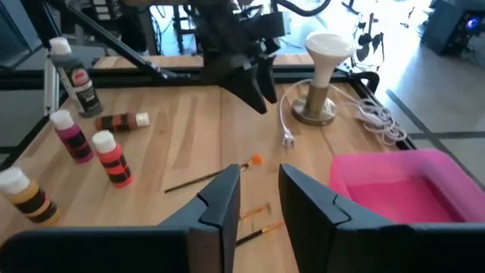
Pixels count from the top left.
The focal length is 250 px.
Horizontally, relative to the paintbrush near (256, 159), is the purple bottle left or right in the picture?
=> left
Does a forward move of 600 mm take the gripper's fingertips past the paintbrush? Write 1 for yes and 0 for no.
=> 1
